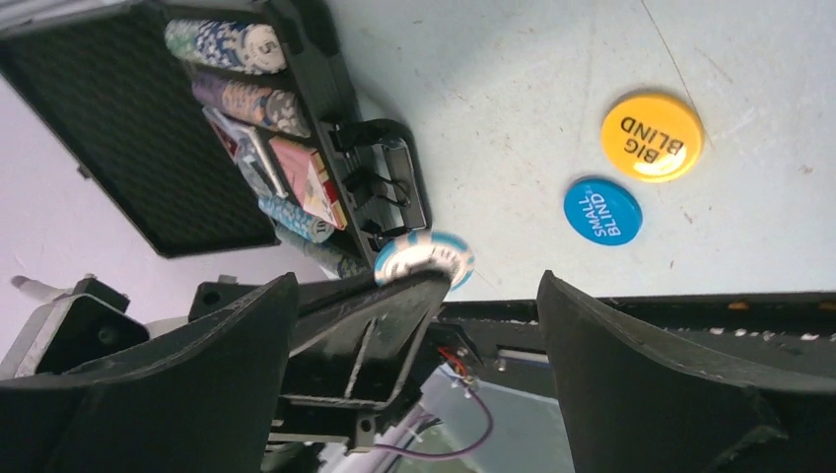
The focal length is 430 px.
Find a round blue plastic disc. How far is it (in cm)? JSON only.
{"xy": [601, 209], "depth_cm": 27.0}
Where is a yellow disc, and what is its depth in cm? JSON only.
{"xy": [652, 130], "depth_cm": 21.8}
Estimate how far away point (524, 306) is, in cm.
42.1
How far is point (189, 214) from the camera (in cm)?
60.2
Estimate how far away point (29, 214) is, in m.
0.649
